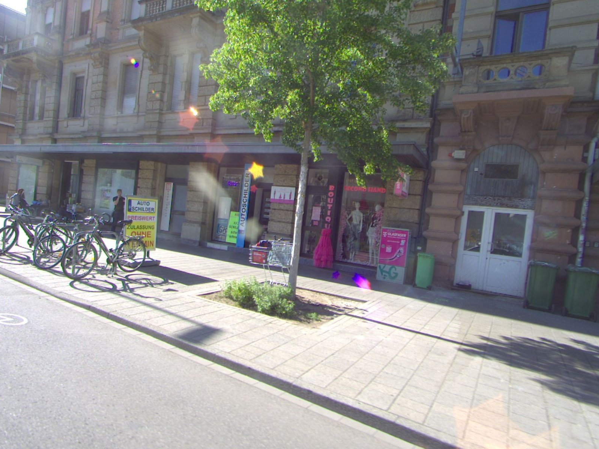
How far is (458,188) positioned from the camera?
9605 mm

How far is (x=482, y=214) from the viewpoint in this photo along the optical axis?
9.66 m

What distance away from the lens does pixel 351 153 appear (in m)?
7.10

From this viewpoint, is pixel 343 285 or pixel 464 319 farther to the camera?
pixel 343 285

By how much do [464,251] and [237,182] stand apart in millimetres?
8148

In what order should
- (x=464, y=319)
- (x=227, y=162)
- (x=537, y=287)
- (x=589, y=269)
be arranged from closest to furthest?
(x=464, y=319) → (x=589, y=269) → (x=537, y=287) → (x=227, y=162)

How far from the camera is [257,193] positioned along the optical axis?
13701mm

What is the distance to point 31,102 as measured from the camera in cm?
2113

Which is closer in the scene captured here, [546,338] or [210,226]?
[546,338]

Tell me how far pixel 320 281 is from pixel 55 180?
17.6 m

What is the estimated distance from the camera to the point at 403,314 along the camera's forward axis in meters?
6.57

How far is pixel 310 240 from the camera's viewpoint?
13602 mm

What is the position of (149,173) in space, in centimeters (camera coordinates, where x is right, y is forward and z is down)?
(-634, 1554, -205)

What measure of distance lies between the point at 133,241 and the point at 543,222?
30.1ft

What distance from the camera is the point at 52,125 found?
63.8ft

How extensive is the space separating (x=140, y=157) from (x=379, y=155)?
10674 mm

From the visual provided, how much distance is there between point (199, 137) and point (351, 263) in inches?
298

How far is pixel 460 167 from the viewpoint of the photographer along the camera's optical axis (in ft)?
31.6

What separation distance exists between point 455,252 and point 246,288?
6.06m

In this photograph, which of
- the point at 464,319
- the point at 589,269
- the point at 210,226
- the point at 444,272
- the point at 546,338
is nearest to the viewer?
the point at 546,338

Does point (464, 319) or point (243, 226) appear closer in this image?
point (464, 319)

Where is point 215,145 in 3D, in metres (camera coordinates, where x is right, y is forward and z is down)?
(-2.65, 11.61, -2.38)

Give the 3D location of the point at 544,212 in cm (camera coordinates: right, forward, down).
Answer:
(575, 880, -26)
